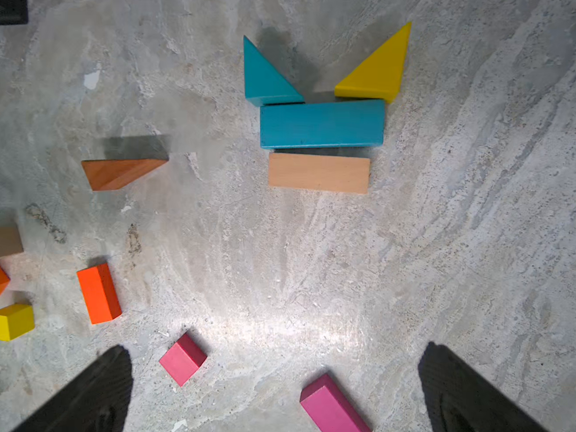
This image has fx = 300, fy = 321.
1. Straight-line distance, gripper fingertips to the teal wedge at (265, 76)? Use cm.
Straight-line range from the fingertips to the teal wedge at (265, 76): 18.4 cm.
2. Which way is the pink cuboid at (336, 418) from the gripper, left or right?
To bring the tool in line with the pink cuboid at (336, 418), nudge it right.
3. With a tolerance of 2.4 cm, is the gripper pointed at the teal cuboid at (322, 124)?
No
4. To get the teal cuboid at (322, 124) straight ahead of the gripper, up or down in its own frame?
To aim directly at the teal cuboid at (322, 124), the end effector must shift, in its own frame, up.
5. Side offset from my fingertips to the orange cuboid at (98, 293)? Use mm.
The horizontal offset in the image from the tool tip to the orange cuboid at (98, 293) is 162 mm left.
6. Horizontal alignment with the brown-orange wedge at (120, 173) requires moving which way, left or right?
Compared with the jaws, the brown-orange wedge at (120, 173) is off to the left.
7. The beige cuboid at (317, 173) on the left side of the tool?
No
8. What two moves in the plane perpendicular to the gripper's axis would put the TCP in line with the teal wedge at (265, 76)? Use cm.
In the tool frame, pointing the fingers straight at the teal wedge at (265, 76) calls for a shift of 0.7 cm left and 7.6 cm up.
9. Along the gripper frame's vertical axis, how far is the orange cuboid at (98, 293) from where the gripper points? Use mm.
For the arm to point straight at the orange cuboid at (98, 293), its up/down shift in the gripper frame is 94 mm down.
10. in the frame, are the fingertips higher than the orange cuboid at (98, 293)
No.
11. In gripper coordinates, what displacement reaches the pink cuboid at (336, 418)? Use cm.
In the end effector's frame, the offset from the fingertips to the pink cuboid at (336, 418) is 5.0 cm right, 15.3 cm down and 8.2 cm forward.
